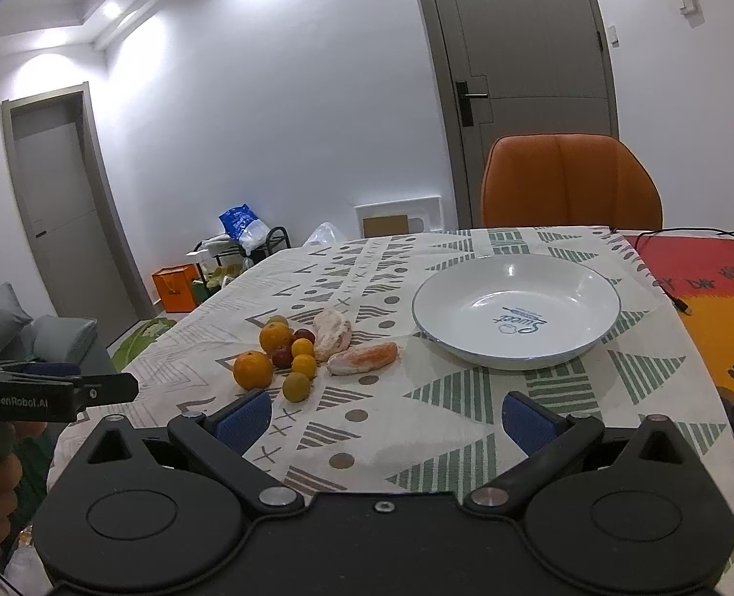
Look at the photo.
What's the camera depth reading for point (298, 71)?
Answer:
1.65 meters
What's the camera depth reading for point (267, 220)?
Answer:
2.13 meters
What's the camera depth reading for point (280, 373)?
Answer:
0.36 meters
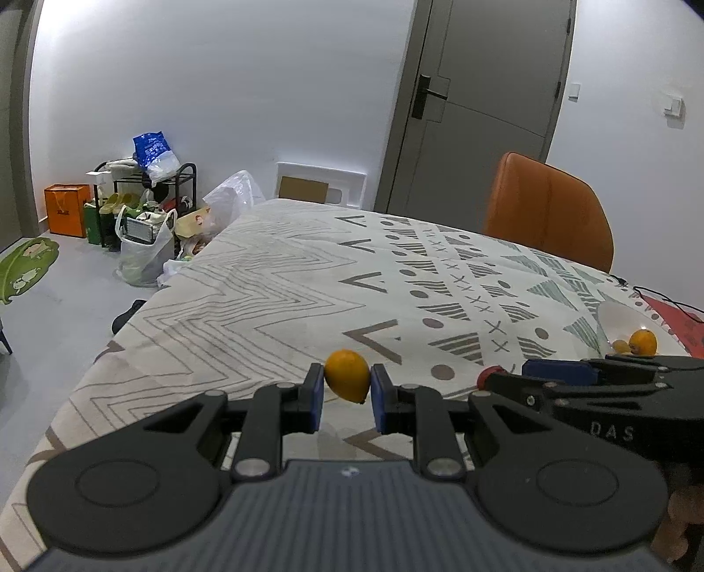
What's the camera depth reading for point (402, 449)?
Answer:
0.17 meters
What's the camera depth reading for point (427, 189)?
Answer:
1.63 meters
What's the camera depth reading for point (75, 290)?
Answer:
1.25 meters
